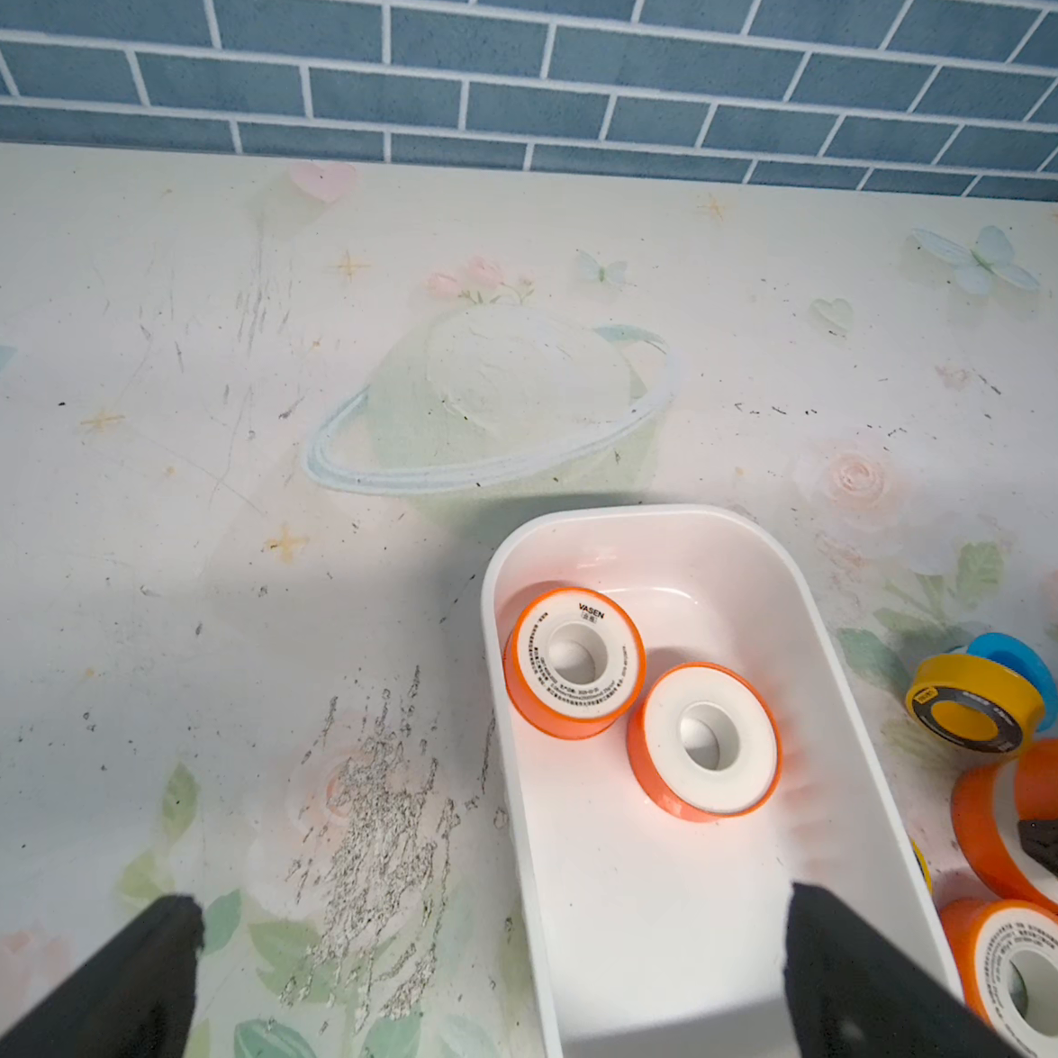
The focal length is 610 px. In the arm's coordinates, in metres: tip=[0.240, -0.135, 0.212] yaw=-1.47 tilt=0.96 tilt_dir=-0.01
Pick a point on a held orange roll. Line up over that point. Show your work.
Held orange roll: pixel (1028, 800)
Going straight down, the gripper lands at: (415, 895)
Gap right in the image: about 0.287 m
Gap up in the image: about 0.037 m
Image right, in the arm's axes = (cos(yaw), sin(yaw)) = (cos(-1.47), sin(-1.47)) = (0.101, -0.995)
Image up, in the arm's axes = (-sin(yaw), cos(yaw)) = (0.995, 0.101)
Move = gap right * image right + gap up * image up = 0.287 * (0.101, -0.995) + 0.037 * (0.995, 0.101) = (0.066, -0.282) m
New position = tip + move = (0.240, -0.135) + (0.066, -0.282) = (0.306, -0.417) m
Length of the move = sqrt(0.066^2 + (-0.282)^2) = 0.290 m
Lined up already (within 0.02 m)? 0.290 >= 0.02, so no
